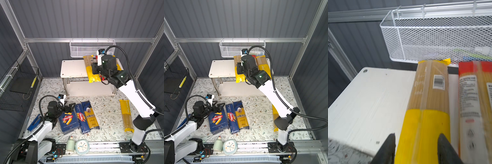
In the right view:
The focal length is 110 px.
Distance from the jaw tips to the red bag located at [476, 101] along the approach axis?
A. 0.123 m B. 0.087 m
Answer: B
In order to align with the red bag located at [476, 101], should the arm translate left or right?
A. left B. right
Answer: B
